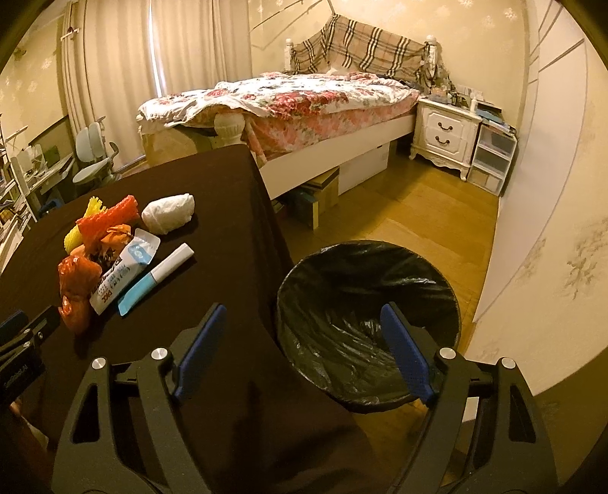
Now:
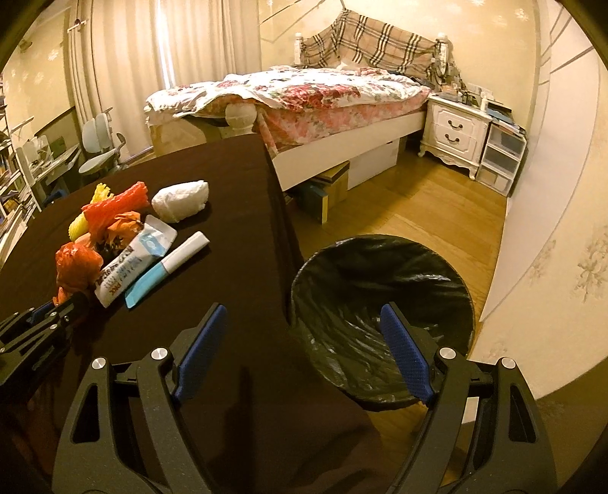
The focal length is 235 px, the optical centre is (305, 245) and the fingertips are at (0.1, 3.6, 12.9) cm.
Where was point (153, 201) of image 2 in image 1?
[143, 214]
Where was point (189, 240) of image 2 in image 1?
[175, 251]
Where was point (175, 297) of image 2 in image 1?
[162, 303]
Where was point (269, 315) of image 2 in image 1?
[254, 323]
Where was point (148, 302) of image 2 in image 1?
[140, 310]
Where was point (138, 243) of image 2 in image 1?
[126, 253]
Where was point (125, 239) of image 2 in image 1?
[117, 251]
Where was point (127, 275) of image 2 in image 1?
[116, 283]
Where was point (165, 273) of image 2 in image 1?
[154, 282]
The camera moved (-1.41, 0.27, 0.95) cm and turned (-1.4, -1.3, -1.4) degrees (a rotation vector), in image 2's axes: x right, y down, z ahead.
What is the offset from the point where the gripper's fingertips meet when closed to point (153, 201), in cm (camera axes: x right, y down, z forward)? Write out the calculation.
In image 1: (143, 214)
Lens distortion: too large to triangulate
Estimated depth ≈ 20.9 cm
Right of the camera ≈ -16.1 cm
Down from the camera ≈ -4.7 cm
From the fingertips = (right, down, depth) − fingertips = (-16.1, -4.7, 20.9) − (0.1, 3.6, 12.9) = (-16.2, -8.3, 8.0) cm
Between the fingers? no
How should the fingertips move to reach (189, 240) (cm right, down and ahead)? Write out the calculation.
In image 1: (175, 251)
Lens distortion: too large to triangulate
Estimated depth ≈ 18.5 cm
Right of the camera ≈ -10.0 cm
Down from the camera ≈ -0.4 cm
From the fingertips = (right, down, depth) − fingertips = (-10.0, -0.4, 18.5) − (0.1, 3.6, 12.9) = (-10.1, -4.0, 5.6) cm
Between the fingers? no
